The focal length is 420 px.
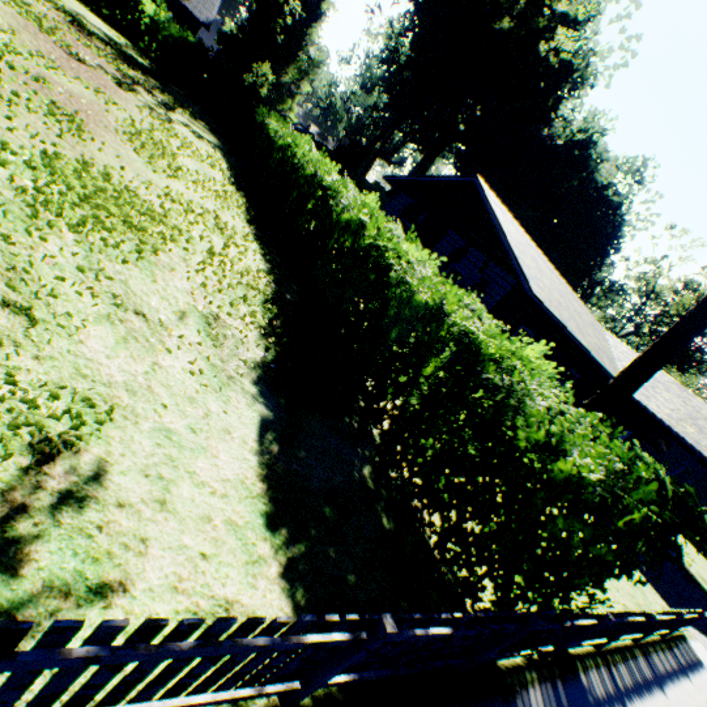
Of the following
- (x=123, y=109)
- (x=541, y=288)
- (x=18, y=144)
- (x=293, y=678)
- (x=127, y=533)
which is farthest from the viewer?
(x=541, y=288)

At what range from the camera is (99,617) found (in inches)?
116

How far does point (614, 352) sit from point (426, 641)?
24816 millimetres

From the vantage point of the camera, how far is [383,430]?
270 inches

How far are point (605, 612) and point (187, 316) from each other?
24.3ft

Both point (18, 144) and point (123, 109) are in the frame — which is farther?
point (123, 109)

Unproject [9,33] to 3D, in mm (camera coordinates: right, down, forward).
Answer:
(-8054, -7496, 9572)

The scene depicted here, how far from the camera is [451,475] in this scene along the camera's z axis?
557 centimetres

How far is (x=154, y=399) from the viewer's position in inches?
191

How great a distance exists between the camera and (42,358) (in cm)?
412

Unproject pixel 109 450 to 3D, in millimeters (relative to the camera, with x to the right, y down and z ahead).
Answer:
(-2407, 954, 4014)

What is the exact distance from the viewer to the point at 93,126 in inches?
319

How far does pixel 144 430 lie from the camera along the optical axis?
450 centimetres

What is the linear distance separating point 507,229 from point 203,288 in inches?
535

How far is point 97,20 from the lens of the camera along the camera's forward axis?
2044 cm

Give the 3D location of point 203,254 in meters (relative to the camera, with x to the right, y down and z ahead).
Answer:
(-2.61, -1.72, 7.18)

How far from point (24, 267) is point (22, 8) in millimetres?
12983

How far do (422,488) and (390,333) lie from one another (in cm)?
281

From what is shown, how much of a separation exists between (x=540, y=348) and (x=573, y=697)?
5167 mm

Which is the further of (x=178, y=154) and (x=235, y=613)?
(x=178, y=154)

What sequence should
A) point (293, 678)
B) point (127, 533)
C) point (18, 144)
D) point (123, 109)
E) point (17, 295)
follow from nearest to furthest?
point (293, 678)
point (127, 533)
point (17, 295)
point (18, 144)
point (123, 109)

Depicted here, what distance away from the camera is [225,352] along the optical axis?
20.9ft

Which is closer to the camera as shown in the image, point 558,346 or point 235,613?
point 235,613
